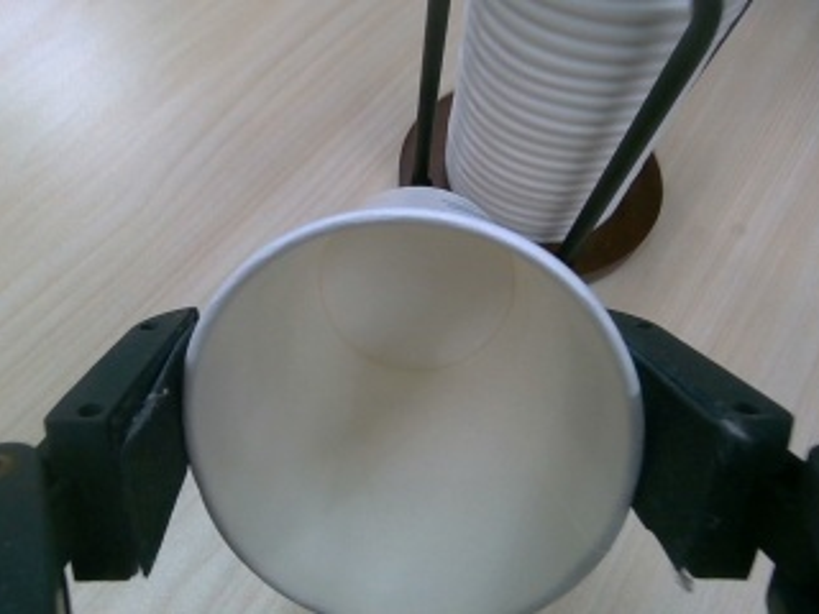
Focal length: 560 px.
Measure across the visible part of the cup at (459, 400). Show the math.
Actual size ~ 6.4 cm
Endpoints: (185, 400), (638, 400)
Apparent size = 638 - 185 = 453 px
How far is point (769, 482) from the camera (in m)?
0.064
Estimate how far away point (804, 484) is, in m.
0.060
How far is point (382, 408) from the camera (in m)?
0.129
